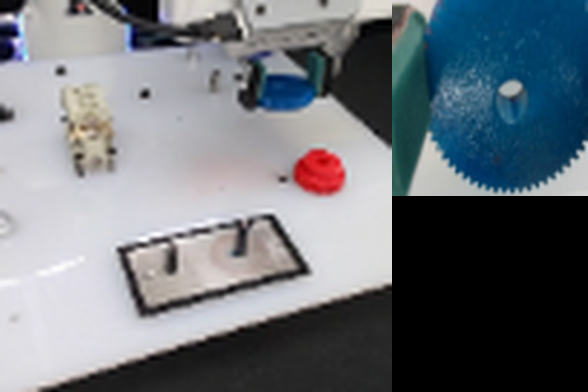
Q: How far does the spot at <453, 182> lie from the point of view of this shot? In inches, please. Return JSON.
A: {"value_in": 11.5}
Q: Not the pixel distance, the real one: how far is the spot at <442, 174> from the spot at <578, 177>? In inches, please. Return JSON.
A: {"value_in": 7.7}
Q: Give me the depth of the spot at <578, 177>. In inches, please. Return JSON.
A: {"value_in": 11.7}
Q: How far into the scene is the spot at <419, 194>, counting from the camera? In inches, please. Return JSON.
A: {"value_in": 11.5}
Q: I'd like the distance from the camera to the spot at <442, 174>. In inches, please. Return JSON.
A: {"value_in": 11.3}
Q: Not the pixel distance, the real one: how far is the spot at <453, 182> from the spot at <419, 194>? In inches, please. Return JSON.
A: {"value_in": 2.2}
